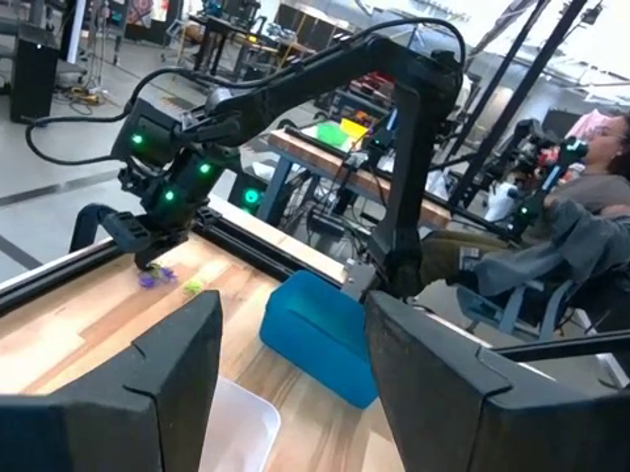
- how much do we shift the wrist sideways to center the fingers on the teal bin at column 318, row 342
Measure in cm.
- 6.2 cm to the right
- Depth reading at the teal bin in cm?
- 52.5 cm
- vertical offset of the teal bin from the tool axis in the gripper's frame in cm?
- 24.4 cm down
